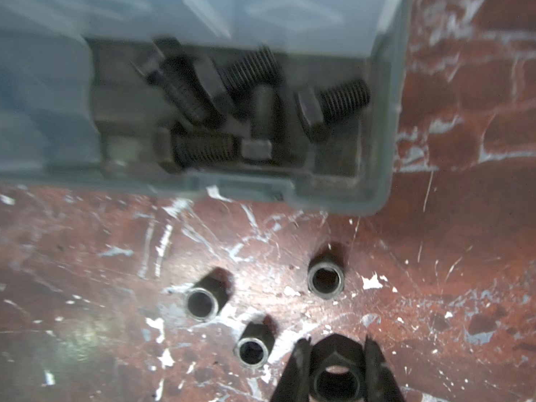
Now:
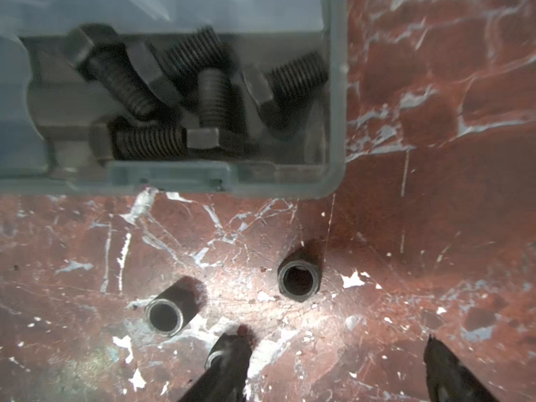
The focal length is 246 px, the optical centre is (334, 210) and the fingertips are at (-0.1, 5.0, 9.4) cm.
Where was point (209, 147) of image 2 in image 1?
[261, 158]
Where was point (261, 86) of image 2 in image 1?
[314, 108]
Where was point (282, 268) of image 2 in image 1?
[311, 268]
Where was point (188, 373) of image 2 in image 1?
[214, 356]
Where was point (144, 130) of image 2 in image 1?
[198, 136]
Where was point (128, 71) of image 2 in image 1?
[187, 79]
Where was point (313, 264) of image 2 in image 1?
[340, 267]
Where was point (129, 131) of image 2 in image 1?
[185, 135]
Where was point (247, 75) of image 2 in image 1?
[302, 97]
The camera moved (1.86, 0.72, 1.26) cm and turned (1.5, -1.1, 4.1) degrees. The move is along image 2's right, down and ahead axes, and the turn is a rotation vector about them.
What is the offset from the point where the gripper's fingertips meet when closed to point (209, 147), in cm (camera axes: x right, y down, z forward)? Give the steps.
In image 1: (261, 158)
Lens distortion: small
Without the rotation = (261, 158) rotated by (-1.5, 1.1, -4.1) degrees = (263, 170)
Parallax in x = 263 - 209 = 54 px
Pixels from centre = 263 - 334 = -71 px
Depth = (focal length * move right - pixels from centre * move ahead) / parallax = (246 * 1.86 - (-71) * 1.26) / 54 = (457.56 - (-89.46)) / 54 = 547.02 / 54 = 10.1 cm
Right of the camera = (x - centre x) * depth / focal length = (209 - 334) * 10.1 / 246 = -5.1 cm
Down from the camera = (y - centre y) * depth / focal length = (147 - 210) * 10.1 / 246 = -2.6 cm
Offset = (right, down, depth) - fingertips = (-5.1, -2.6, 10.1) - (-0.1, 5.0, 9.4) = (-5.0, -7.6, 0.7) cm
Between the fingers? no
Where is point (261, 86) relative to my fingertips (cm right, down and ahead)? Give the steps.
In image 1: (314, 108)
Lens distortion: small
Without the rotation = (314, 108) rotated by (-1.5, 1.1, -4.1) degrees = (312, 117)
Parallax in x = 312 - 261 = 51 px
Pixels from centre = 312 - 334 = -22 px
Depth = (focal length * move right - pixels from centre * move ahead) / parallax = (246 * 1.86 - (-22) * 1.26) / 51 = (457.56 - (-27.72)) / 51 = 485.28 / 51 = 9.5 cm
Right of the camera ~ -2.8 cm
Down from the camera ~ -4.5 cm
Offset = (right, down, depth) - fingertips = (-2.8, -4.5, 9.5) - (-0.1, 5.0, 9.4) = (-2.7, -9.5, 0.1) cm
Between the fingers? no
